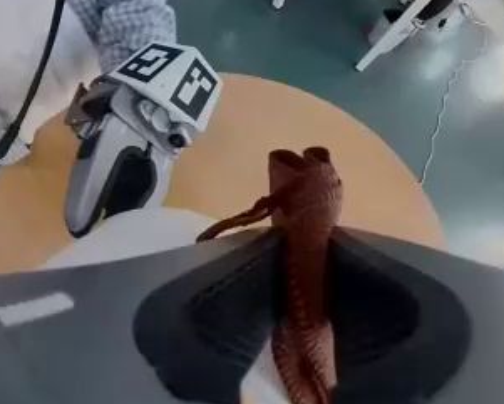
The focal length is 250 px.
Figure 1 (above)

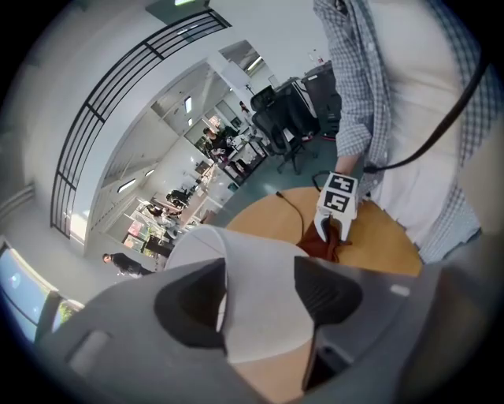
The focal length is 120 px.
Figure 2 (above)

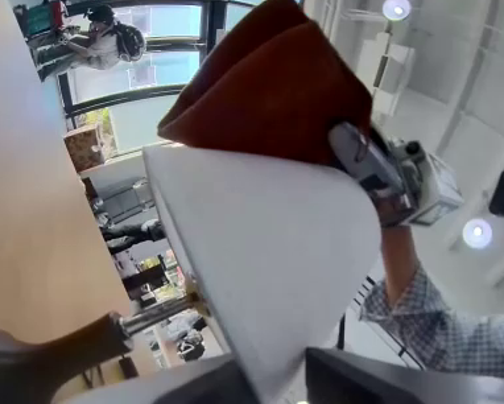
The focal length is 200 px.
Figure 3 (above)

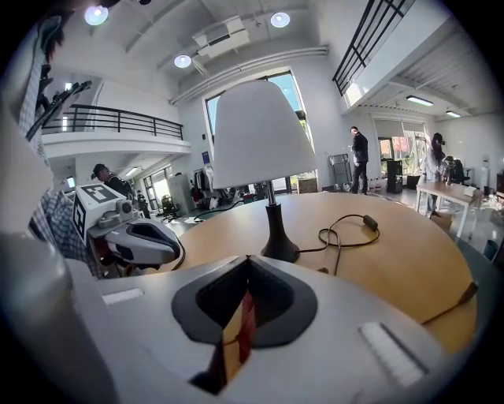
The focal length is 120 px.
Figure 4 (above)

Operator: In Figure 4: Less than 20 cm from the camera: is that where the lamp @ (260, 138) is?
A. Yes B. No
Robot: A.
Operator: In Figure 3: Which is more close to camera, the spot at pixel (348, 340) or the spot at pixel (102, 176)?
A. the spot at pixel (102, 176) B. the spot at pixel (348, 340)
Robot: B.
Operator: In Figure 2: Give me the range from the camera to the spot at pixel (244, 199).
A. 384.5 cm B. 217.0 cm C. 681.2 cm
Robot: B.
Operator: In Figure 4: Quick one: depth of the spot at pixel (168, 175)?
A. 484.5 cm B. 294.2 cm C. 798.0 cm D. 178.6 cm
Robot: A.
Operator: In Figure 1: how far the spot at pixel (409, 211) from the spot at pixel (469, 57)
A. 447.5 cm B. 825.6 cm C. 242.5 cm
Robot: C.
